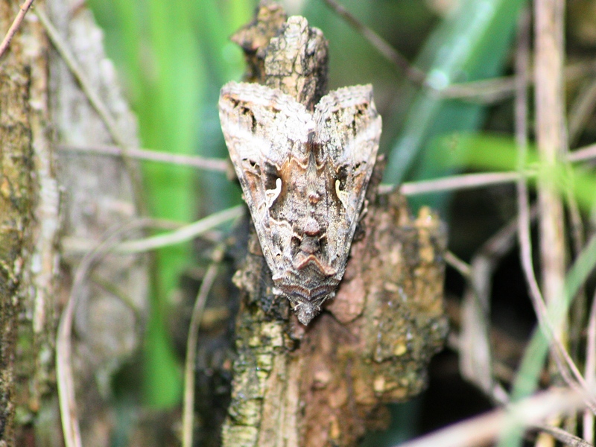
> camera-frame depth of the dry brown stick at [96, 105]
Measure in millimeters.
80mm
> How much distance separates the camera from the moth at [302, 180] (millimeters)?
66mm
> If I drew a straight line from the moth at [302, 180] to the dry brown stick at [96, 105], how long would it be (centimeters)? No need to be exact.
3cm
